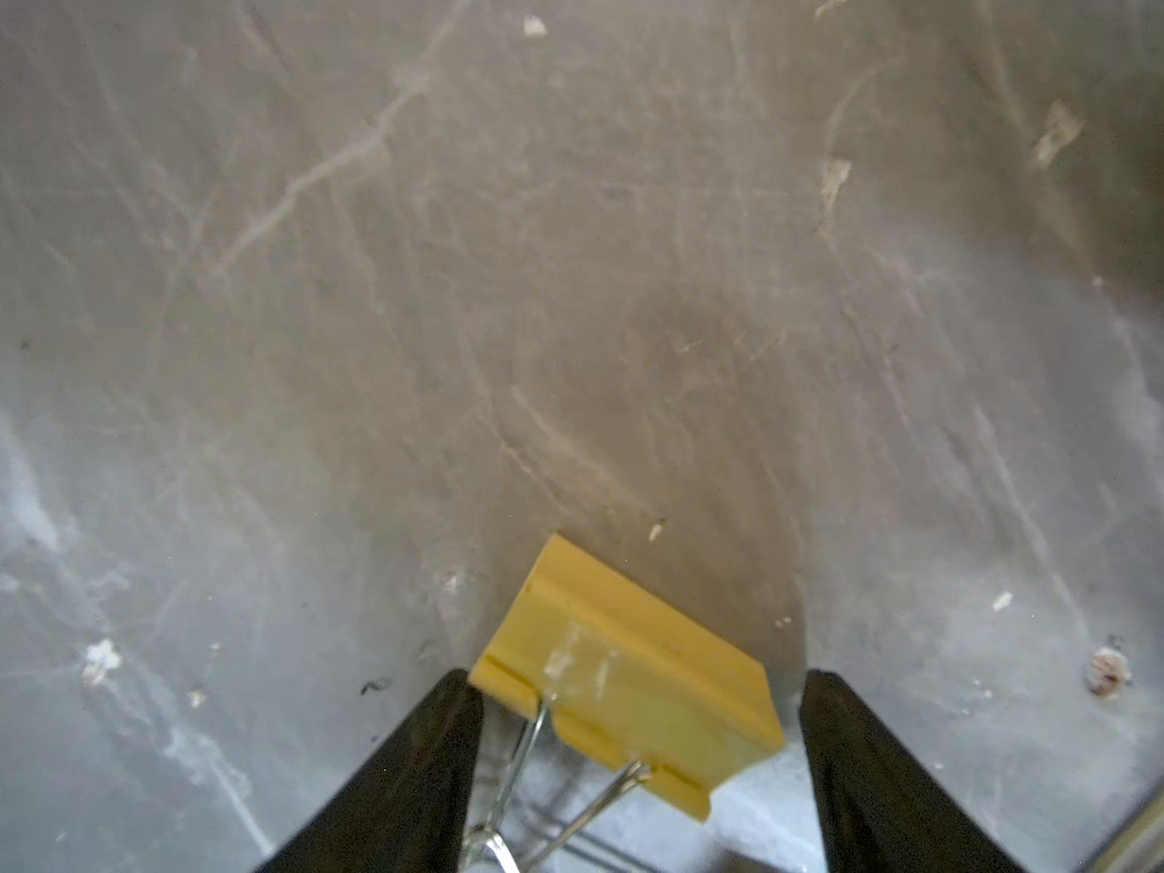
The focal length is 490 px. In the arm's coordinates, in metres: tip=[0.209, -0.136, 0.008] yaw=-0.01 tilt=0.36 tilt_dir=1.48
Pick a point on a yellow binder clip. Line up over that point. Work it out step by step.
Yellow binder clip: pixel (623, 670)
Going straight down, the gripper lands at: (633, 698)
Offset right in the picture ≈ -0.001 m
Offset up in the picture ≈ 0.011 m
Picture right, in the arm's axes = (cos(yaw), sin(yaw)) = (cos(-0.01), sin(-0.01)) = (1.000, -0.010)
Picture up, in the arm's axes = (-sin(yaw), cos(yaw)) = (0.010, 1.000)
Move = offset right * picture right + offset up * picture up = -0.001 * (1.000, -0.010) + 0.011 * (0.010, 1.000) = (-0.001, 0.011) m
New position = tip + move = (0.209, -0.136) + (-0.001, 0.011) = (0.208, -0.125) m
Length of the move = sqrt((-0.001)^2 + 0.011^2) = 0.011 m
Already lined up (within 0.02 m)? 0.011 < 0.02, so yes
